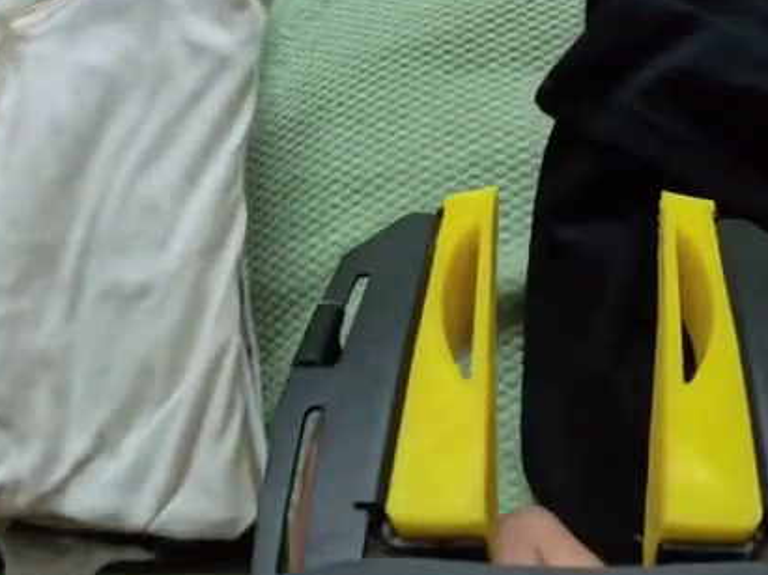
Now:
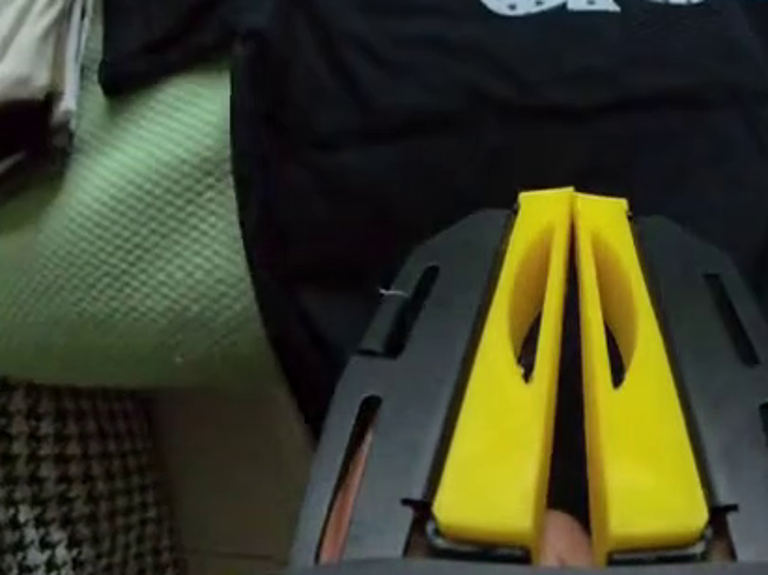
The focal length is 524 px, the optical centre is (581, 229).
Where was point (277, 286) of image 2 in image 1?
out of view
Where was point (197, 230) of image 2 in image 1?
out of view
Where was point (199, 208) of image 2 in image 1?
out of view
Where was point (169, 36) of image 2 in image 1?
hidden
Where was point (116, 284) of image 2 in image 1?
out of view
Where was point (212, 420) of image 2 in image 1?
out of view
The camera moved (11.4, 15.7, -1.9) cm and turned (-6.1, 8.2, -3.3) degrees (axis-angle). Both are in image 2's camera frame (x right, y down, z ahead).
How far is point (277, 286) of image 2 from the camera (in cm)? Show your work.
Match in image 1: out of view, so can't triangulate
Estimated depth: about 21.2 cm
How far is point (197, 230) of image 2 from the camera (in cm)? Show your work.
Match in image 1: out of view, so can't triangulate
Estimated depth: about 21.5 cm
